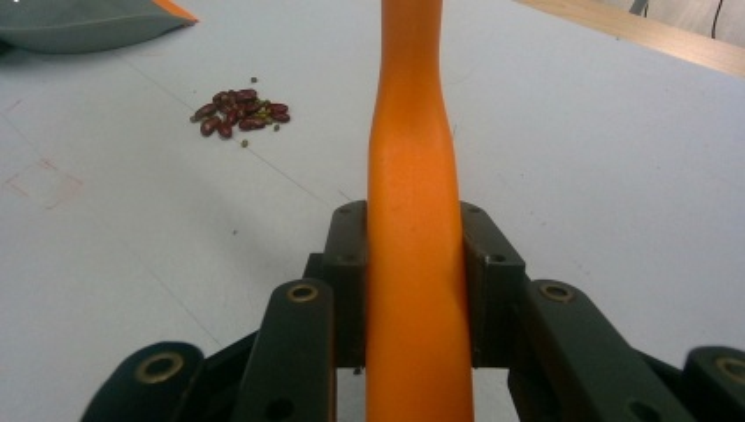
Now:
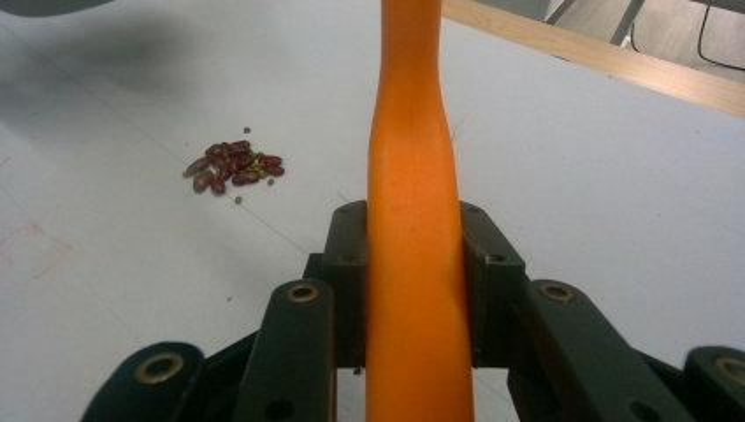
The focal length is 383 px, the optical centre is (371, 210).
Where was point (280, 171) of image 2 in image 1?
[286, 118]
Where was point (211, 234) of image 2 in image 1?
[218, 174]
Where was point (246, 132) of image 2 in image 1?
[253, 82]
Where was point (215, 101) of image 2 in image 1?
[222, 52]
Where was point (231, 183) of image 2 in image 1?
[237, 128]
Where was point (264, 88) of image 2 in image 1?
[271, 42]
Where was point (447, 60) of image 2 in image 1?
[454, 20]
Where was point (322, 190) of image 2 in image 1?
[327, 137]
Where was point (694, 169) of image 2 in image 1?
[698, 127]
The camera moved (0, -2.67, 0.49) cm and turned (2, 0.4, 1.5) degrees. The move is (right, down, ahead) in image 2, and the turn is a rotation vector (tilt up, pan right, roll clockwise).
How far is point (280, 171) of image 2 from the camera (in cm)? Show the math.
In image 1: (286, 118)
Lens distortion: small
With the camera's turn undone = (286, 118) rotated by (-2, -0.4, -1.5) degrees = (282, 134)
Shift in y = 134 - 171 = -37 px
Pixels from centre = 134 - 210 = -76 px
Depth = (focal length * move down - pixels from centre * move ahead) / shift = (383 * (-2.67) - (-76) * 0.49) / (-37) = (-1022.61 - (-37.24)) / (-37) = -985.37 / (-37) = 26.6 cm
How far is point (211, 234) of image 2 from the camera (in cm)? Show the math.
In image 1: (218, 174)
Lens distortion: small
With the camera's turn undone = (218, 174) rotated by (-2, -0.4, -1.5) degrees = (215, 191)
Shift in y = 191 - 234 = -43 px
Pixels from centre = 191 - 210 = -19 px
Depth = (focal length * move down - pixels from centre * move ahead) / shift = (383 * (-2.67) - (-19) * 0.49) / (-43) = (-1022.61 - (-9.31)) / (-43) = -1013.3 / (-43) = 23.6 cm
